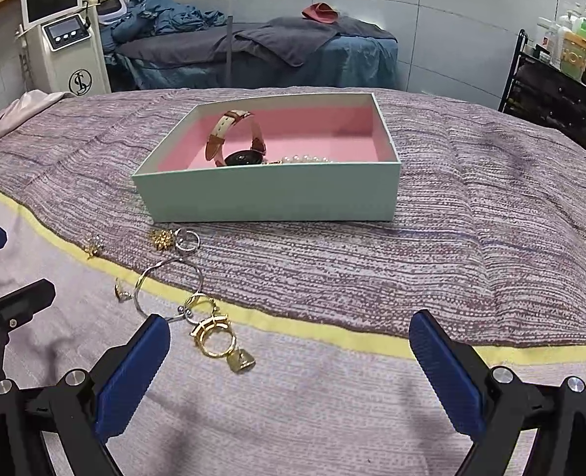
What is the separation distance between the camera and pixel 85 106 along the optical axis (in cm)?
49.5

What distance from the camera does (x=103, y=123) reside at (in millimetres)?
412

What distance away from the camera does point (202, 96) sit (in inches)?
18.37

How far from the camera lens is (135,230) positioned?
0.759 feet

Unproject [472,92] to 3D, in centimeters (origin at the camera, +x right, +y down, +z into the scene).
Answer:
(77.4, -61.7, 100.3)

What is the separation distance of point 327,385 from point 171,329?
0.312 ft

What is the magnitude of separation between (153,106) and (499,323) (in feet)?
1.793

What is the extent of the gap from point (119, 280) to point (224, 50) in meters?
0.935

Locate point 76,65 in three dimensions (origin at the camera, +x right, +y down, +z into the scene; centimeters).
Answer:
(-104.4, -82.1, 98.2)

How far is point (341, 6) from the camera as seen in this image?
1143 mm

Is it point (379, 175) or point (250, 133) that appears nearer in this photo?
point (379, 175)

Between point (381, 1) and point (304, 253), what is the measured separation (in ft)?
4.635

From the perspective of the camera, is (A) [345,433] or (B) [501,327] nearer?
(A) [345,433]

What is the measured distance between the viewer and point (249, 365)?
14.3cm

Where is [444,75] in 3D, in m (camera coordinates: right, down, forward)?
(0.667, -0.703, 1.051)

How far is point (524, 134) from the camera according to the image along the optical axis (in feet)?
1.008

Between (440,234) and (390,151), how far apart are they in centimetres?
7.0

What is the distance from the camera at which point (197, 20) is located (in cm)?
134.6

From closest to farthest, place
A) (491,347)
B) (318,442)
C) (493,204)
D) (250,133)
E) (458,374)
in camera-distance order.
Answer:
(458,374) < (318,442) < (491,347) < (493,204) < (250,133)

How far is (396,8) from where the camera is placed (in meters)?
0.990

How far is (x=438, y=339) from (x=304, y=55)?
34.43 inches

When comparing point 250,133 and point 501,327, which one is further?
point 250,133

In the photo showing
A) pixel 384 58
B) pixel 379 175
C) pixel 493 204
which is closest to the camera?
pixel 379 175
